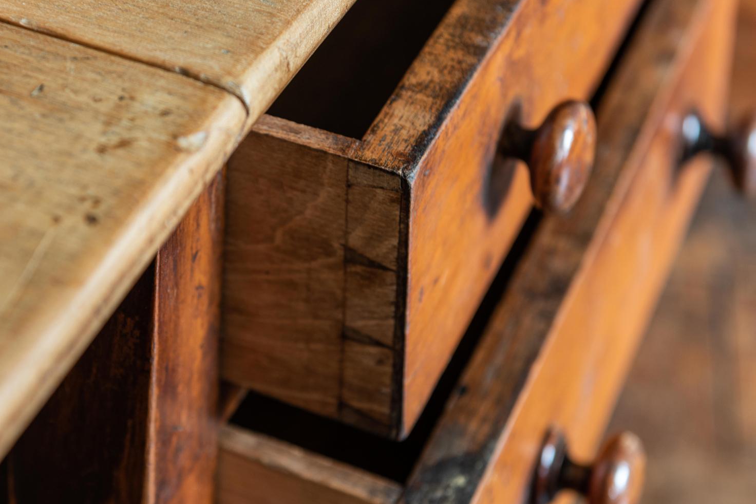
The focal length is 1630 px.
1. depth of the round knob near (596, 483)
Around 60.1 cm
